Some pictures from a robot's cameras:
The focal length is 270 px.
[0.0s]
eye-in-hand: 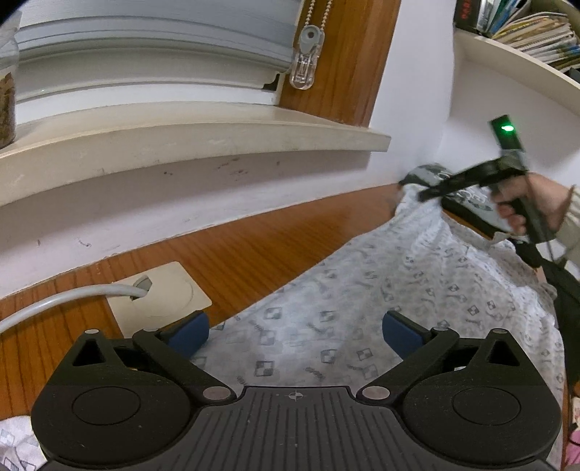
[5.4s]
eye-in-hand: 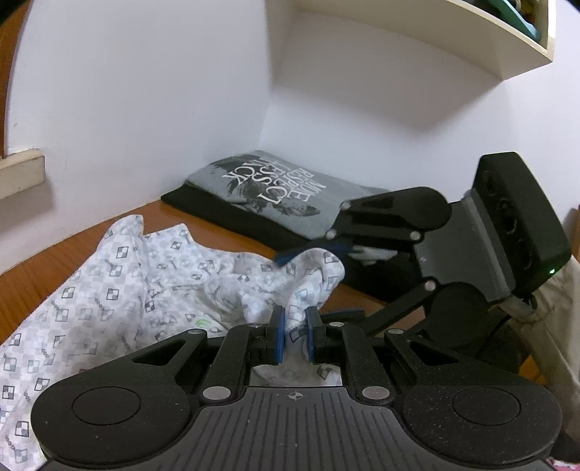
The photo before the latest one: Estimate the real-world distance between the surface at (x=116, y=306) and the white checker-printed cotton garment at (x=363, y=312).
approximately 0.177 metres

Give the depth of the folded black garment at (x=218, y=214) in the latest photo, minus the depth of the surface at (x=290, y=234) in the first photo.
0.093 metres

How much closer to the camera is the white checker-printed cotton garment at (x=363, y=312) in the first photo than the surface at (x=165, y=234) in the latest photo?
0.073 metres

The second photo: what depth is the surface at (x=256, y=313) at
approximately 0.166 metres

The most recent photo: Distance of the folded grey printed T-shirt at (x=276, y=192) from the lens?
approximately 0.446 metres

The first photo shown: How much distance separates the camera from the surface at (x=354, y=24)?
approximately 0.249 metres

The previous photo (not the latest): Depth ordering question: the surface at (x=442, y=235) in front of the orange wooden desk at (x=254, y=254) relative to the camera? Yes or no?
no

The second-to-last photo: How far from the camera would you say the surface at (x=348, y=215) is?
approximately 0.362 metres

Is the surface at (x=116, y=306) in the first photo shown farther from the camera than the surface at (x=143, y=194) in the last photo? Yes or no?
no

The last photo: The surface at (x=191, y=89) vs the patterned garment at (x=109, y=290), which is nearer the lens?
the patterned garment at (x=109, y=290)

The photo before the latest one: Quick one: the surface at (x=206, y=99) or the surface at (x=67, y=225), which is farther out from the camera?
the surface at (x=206, y=99)

